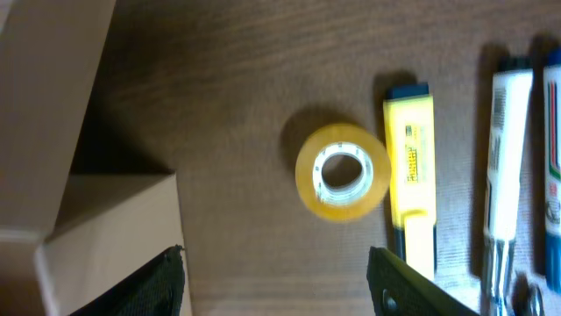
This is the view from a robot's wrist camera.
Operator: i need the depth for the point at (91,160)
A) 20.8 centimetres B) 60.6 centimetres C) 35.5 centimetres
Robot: A) 20.8 centimetres
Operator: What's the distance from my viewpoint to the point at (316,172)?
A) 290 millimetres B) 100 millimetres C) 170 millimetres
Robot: C) 170 millimetres
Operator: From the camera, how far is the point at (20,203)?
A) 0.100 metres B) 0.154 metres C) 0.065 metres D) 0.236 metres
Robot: A) 0.100 metres
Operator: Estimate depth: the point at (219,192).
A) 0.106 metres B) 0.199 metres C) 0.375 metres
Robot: B) 0.199 metres
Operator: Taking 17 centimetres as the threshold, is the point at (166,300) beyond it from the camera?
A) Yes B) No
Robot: B) No
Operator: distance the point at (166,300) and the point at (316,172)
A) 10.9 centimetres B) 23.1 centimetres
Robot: A) 10.9 centimetres
